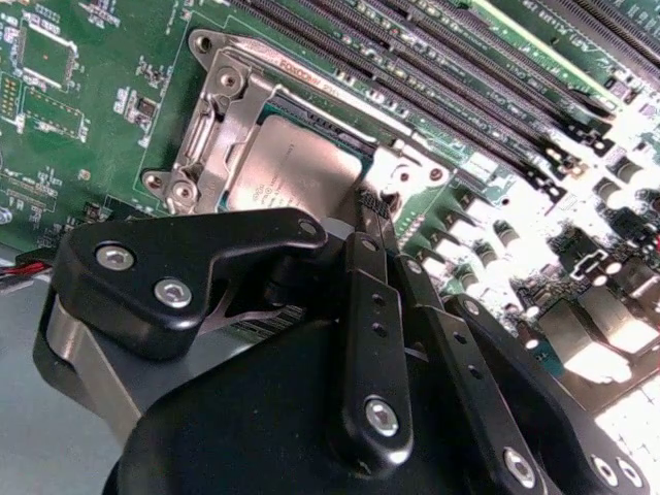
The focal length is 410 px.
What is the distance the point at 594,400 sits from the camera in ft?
0.601

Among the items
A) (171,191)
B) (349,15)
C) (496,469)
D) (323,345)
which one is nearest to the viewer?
(496,469)

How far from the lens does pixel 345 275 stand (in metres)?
0.104

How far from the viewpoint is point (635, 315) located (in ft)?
0.541

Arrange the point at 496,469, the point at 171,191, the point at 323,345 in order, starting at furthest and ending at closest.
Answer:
the point at 171,191 → the point at 323,345 → the point at 496,469

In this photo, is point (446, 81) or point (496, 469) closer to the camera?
point (496, 469)

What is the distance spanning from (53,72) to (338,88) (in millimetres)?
98

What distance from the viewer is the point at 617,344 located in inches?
6.65

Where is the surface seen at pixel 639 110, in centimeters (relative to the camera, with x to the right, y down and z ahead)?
(11.0, -4.8, 14.3)

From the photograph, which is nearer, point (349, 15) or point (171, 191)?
point (349, 15)

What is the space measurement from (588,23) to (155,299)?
0.463 feet

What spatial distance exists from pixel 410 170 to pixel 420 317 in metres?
0.066

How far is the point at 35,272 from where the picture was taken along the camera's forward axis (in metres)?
0.152

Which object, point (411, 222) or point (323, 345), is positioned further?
point (411, 222)

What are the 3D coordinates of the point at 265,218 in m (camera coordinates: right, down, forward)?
(-0.017, -0.007, 0.110)

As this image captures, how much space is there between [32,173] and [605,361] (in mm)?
247

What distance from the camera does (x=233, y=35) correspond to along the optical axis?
13.1 centimetres

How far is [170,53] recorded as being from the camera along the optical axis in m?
0.135

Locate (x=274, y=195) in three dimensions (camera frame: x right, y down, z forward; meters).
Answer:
(-0.020, -0.019, 0.153)

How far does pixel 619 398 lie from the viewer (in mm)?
174

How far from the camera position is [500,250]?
0.174 metres

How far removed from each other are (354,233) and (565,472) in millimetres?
77

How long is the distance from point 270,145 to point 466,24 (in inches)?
2.93
